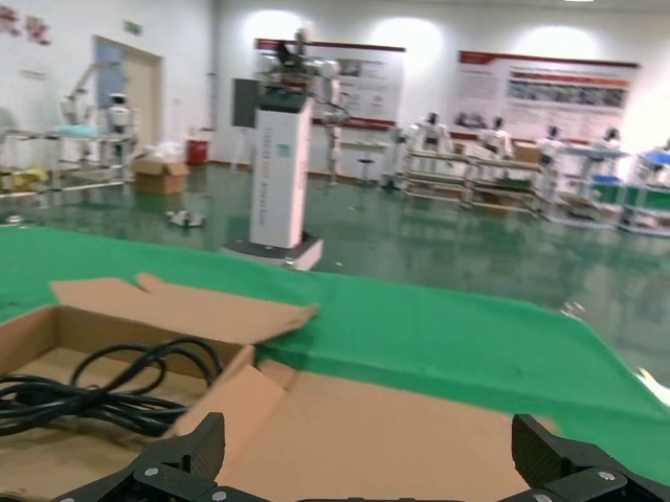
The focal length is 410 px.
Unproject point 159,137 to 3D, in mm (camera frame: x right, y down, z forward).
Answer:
(-2790, -1824, 6406)

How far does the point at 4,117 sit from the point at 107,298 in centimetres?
482.0

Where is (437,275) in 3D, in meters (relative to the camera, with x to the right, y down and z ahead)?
(0.799, 0.177, 3.290)

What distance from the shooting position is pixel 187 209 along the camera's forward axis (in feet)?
14.78

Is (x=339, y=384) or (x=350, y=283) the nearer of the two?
(x=339, y=384)

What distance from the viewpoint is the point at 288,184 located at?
253.8cm

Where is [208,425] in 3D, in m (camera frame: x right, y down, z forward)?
(-0.044, 0.058, 0.138)

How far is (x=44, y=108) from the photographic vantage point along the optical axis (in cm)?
476.7

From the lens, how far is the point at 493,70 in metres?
6.15

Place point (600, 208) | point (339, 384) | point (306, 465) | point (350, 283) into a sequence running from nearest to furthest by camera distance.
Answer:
point (306, 465) < point (339, 384) < point (350, 283) < point (600, 208)

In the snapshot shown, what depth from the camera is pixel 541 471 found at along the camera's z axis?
13.2 cm

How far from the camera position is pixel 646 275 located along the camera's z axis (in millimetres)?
3786

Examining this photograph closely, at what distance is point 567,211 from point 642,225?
889 millimetres

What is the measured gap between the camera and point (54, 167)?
449.1 cm

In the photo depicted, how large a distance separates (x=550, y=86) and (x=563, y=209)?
1920 millimetres

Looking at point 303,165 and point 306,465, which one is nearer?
point 306,465

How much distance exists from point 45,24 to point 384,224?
4.51m

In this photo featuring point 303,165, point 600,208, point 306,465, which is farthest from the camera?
point 600,208

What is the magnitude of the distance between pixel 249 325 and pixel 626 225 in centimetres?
624.3

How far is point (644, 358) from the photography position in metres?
2.34

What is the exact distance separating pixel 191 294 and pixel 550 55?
6.97 meters

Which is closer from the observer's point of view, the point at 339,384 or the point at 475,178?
the point at 339,384

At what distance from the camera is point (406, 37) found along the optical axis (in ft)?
20.42
